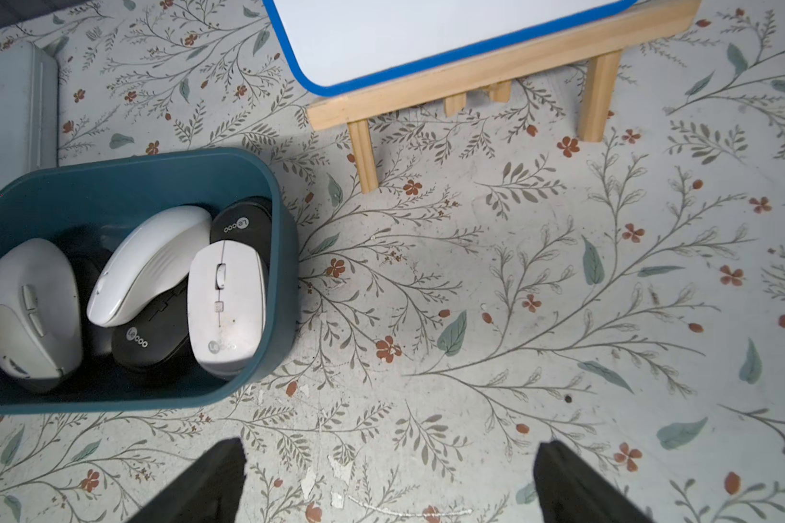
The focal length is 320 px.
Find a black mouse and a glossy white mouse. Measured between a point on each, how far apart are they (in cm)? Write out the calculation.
Black mouse: pixel (152, 349), depth ≈ 23.0 cm
Glossy white mouse: pixel (28, 307), depth ≈ 21.5 cm
Difference in the image plane ≈ 7.9 cm
Depth difference = 23.0 − 21.5 = 1.5 cm
Distance = √(difference in the image plane² + depth difference²) = √(7.9² + 1.5²) = 8.0 cm
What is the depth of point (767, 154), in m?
0.23
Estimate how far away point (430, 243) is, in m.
0.26
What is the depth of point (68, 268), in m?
0.24
